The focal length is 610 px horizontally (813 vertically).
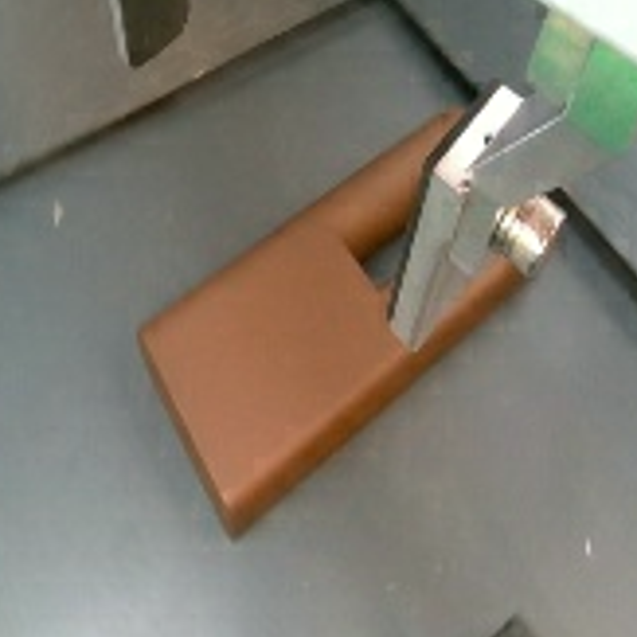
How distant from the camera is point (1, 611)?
0.603 ft

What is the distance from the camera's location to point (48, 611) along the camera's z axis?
0.19 metres

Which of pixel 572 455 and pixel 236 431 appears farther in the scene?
pixel 572 455

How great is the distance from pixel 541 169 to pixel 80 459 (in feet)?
0.55

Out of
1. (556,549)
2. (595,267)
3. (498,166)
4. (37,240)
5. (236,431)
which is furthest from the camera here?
(595,267)

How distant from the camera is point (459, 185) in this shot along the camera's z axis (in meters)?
0.11

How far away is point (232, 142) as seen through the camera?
270 mm

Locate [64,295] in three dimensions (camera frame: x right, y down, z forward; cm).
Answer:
(-10.0, -0.7, 23.0)

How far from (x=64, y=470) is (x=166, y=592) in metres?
0.05

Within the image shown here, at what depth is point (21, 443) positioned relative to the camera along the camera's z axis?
20.5cm

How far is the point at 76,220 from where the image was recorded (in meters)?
0.24

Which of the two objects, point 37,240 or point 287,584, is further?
point 37,240

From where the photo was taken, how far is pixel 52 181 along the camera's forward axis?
0.822 feet

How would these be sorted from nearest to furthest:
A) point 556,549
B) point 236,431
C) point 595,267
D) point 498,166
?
point 498,166 < point 236,431 < point 556,549 < point 595,267

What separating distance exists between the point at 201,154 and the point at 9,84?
0.273 ft

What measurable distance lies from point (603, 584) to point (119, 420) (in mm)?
166

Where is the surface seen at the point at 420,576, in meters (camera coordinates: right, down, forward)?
(0.032, 0.062, 0.205)

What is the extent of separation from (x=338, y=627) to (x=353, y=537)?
22 mm

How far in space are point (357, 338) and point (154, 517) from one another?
82 millimetres

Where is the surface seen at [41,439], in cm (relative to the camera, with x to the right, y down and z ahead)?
(-9.8, 3.2, 20.7)

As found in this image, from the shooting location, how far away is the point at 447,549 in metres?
0.21

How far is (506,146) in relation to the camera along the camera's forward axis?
0.10 m

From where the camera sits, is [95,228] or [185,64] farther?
[185,64]
